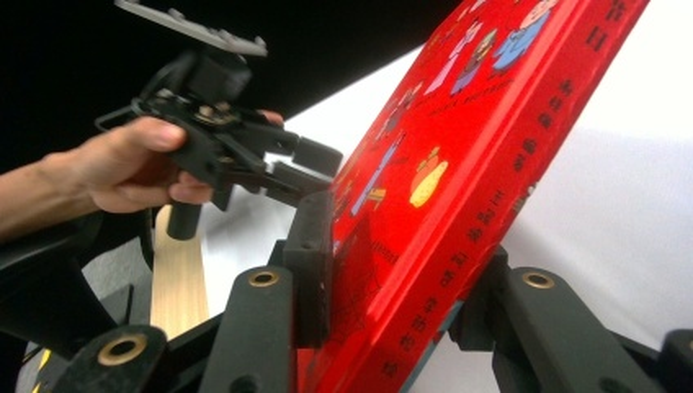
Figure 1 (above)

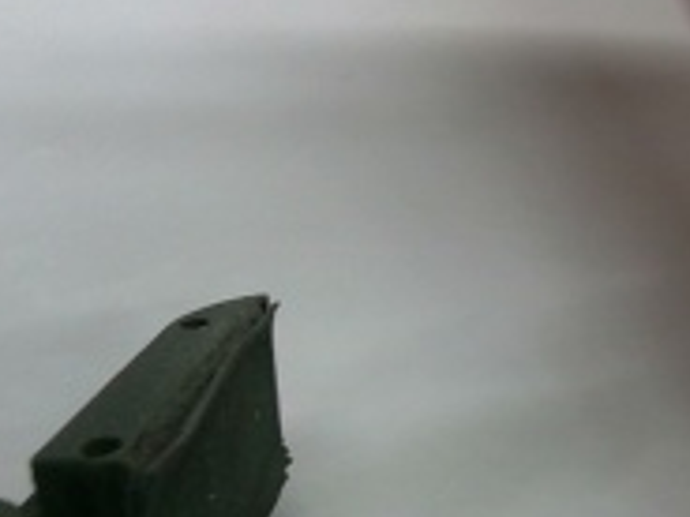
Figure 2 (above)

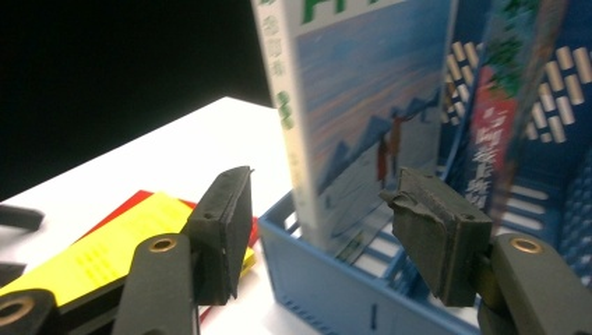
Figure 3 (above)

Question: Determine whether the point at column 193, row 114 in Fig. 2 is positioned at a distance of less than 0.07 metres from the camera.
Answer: no

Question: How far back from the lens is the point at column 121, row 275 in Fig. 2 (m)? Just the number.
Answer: 0.126

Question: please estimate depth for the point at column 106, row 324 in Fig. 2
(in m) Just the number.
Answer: 0.122

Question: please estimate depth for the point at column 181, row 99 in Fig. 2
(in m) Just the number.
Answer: 0.146

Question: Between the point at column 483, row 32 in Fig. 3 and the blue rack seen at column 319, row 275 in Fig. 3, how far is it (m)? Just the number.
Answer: 0.262

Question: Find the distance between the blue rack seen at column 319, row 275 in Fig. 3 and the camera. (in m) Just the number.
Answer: 0.175

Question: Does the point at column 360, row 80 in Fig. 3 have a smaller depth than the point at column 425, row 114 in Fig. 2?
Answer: no

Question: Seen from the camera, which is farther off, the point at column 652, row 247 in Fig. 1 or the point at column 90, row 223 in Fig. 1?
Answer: point at column 90, row 223 in Fig. 1

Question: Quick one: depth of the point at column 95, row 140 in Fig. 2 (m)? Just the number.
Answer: 0.138

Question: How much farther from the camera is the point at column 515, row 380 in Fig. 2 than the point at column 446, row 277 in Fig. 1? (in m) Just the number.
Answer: 0.067

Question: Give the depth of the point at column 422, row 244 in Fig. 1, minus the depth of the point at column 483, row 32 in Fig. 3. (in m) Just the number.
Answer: -0.210

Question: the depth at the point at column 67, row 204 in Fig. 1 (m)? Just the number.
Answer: 0.291

